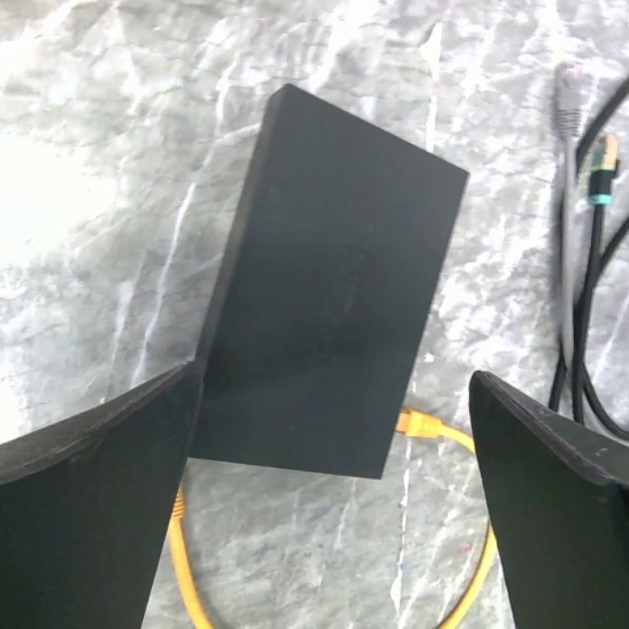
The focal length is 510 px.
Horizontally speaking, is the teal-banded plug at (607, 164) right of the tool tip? yes
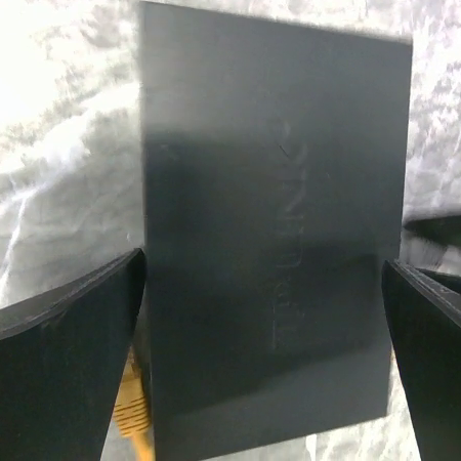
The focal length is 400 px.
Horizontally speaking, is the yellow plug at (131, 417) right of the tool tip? no
